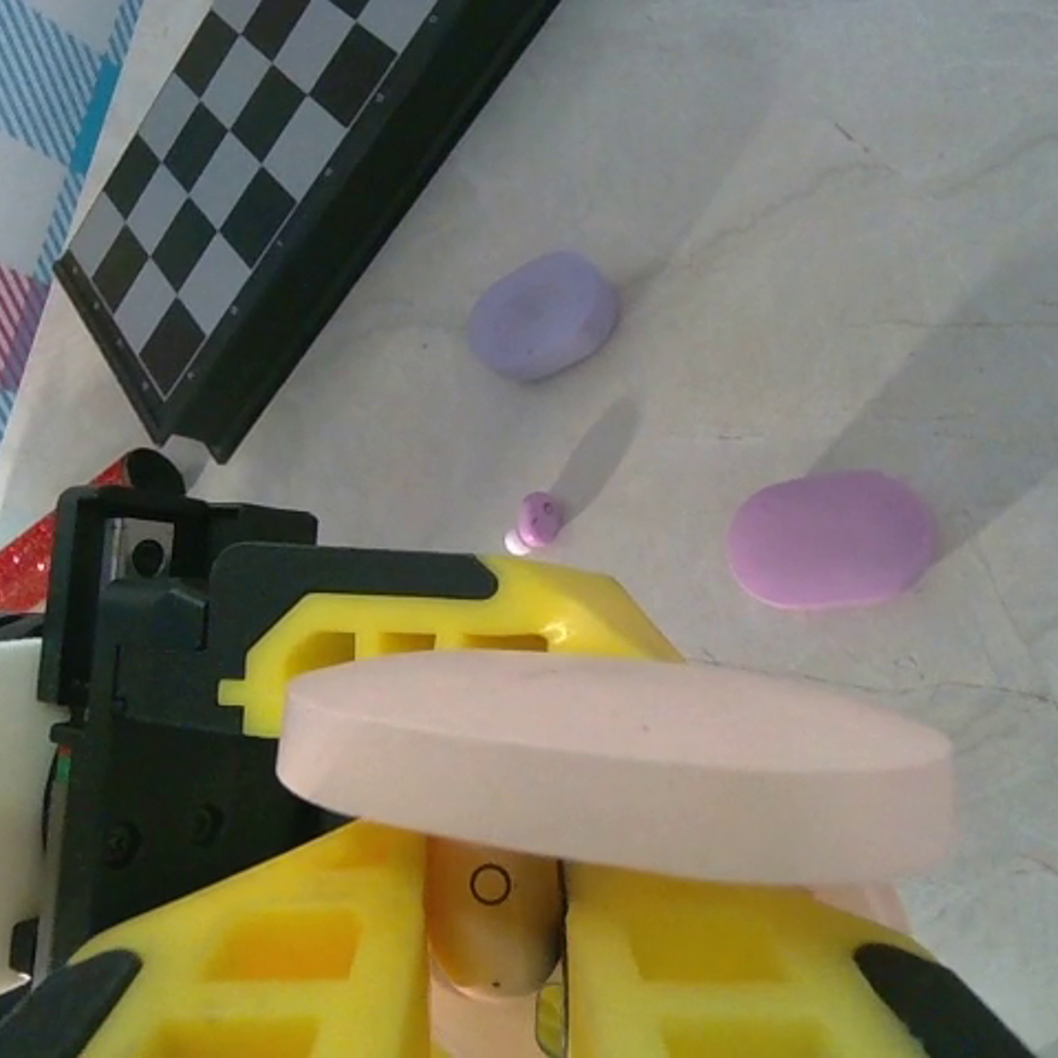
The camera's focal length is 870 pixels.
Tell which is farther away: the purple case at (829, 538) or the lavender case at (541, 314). the lavender case
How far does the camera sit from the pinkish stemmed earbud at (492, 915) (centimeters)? 8.3 centimeters
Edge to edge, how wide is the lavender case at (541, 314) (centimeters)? 5.9 centimeters
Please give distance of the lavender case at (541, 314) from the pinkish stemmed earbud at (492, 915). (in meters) 0.279 meters
